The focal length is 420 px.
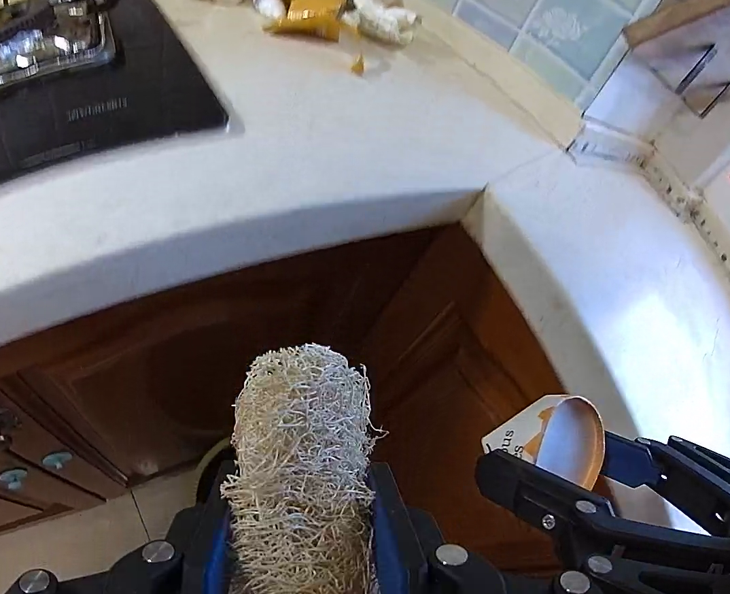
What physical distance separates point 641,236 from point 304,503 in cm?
41.6

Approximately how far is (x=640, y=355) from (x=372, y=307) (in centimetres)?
25.2

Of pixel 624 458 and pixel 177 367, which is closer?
pixel 624 458

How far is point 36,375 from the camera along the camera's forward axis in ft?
0.69

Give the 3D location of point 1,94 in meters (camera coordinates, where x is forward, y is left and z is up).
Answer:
(0.177, 0.230, 0.155)

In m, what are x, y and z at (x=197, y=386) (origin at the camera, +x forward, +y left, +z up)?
(0.379, 0.163, -0.086)

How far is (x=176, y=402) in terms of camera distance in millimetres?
385

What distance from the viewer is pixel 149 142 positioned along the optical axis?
193 mm

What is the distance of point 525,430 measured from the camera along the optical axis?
0.14 m

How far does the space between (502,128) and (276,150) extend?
0.22 meters

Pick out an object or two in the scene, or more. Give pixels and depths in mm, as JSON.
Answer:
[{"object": "cream L-shaped counter", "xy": [300, 182], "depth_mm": 210}, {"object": "small scrap", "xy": [358, 64], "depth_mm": 308}]

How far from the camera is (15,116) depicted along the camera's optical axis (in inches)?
6.76

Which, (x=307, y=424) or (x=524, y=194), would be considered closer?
(x=307, y=424)

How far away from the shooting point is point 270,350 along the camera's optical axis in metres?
0.39

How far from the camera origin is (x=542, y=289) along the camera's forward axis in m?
0.25

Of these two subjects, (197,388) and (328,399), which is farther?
(197,388)

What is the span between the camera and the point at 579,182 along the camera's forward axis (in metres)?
0.35

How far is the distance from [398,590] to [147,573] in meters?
0.05
